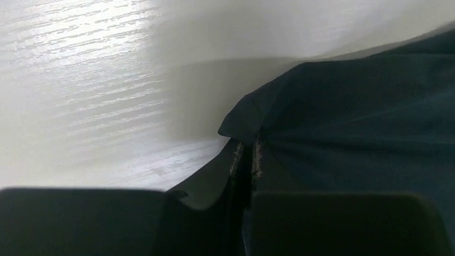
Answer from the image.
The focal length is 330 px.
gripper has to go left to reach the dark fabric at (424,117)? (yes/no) No
